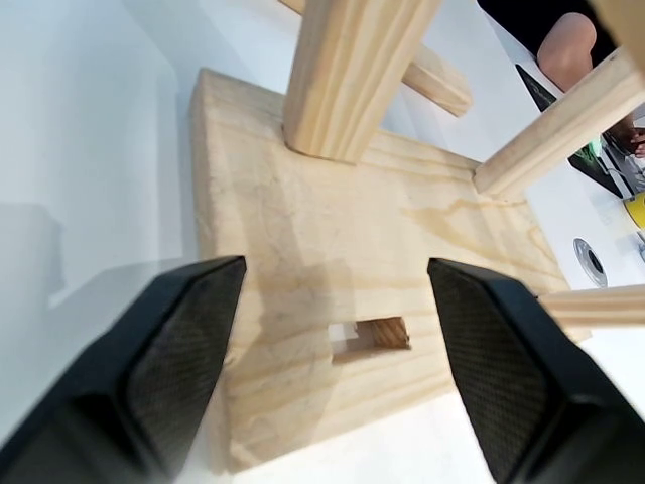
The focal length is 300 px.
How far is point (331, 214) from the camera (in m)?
0.138
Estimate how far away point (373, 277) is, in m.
0.133
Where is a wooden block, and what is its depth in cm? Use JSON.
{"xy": [610, 93], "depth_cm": 16.4}
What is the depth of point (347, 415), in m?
0.108
